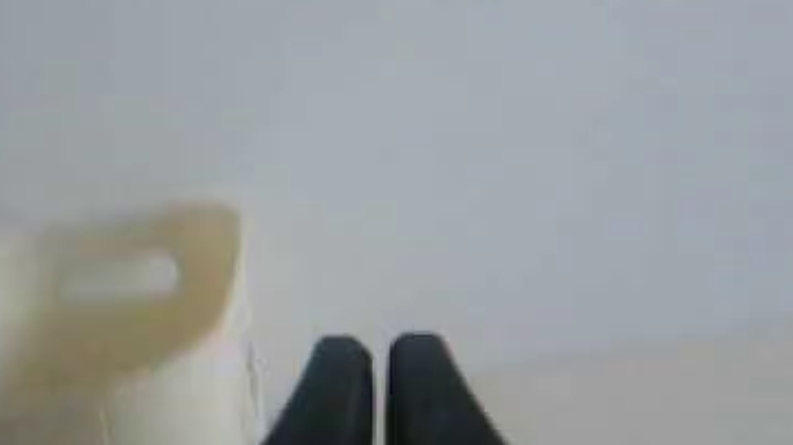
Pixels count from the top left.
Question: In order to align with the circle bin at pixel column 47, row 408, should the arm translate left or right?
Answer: Left

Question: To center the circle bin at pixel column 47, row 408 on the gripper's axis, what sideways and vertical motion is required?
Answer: 0.133 m to the left, 0.186 m down

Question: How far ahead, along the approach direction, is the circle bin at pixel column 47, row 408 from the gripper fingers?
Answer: About 0.264 m

